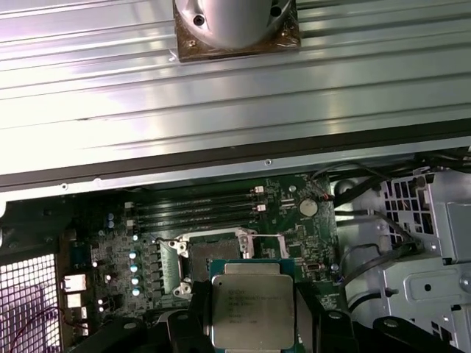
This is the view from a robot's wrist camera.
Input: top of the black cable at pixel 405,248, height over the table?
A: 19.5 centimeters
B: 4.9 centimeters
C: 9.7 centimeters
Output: C: 9.7 centimeters
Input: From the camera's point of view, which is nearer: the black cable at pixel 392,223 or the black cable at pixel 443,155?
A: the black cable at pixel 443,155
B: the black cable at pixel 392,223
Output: A: the black cable at pixel 443,155
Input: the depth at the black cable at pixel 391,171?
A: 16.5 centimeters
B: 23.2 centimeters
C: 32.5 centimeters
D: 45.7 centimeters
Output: C: 32.5 centimeters
